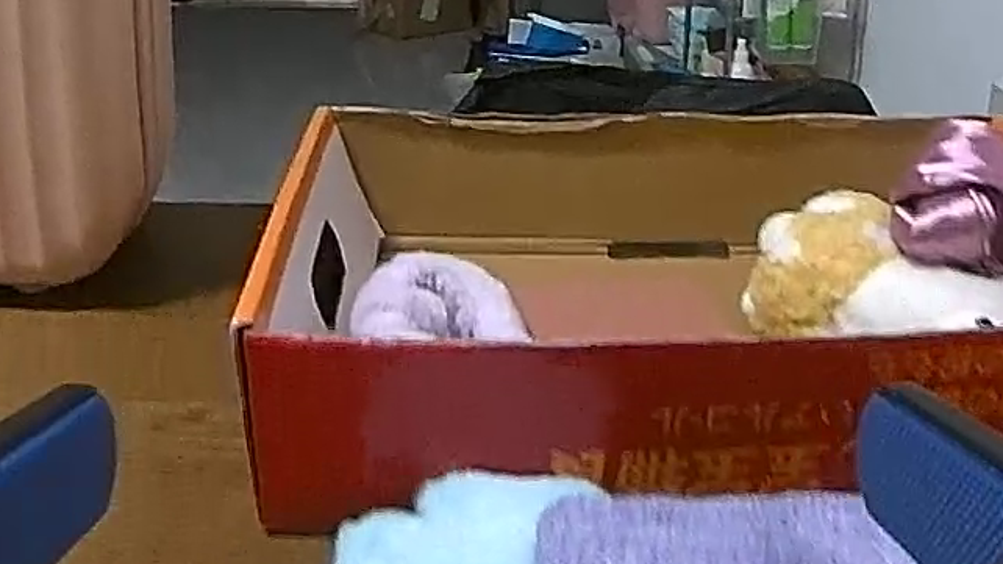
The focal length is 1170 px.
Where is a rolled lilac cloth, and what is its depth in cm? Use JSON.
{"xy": [436, 299], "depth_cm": 37.7}
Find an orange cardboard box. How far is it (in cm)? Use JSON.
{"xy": [733, 392], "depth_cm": 32.1}
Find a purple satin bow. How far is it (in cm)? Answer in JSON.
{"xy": [999, 213], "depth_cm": 41.2}
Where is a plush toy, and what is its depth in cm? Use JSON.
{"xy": [874, 283], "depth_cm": 40.7}
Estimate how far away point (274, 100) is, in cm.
343.9
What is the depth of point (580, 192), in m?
0.542
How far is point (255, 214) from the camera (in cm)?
58.7
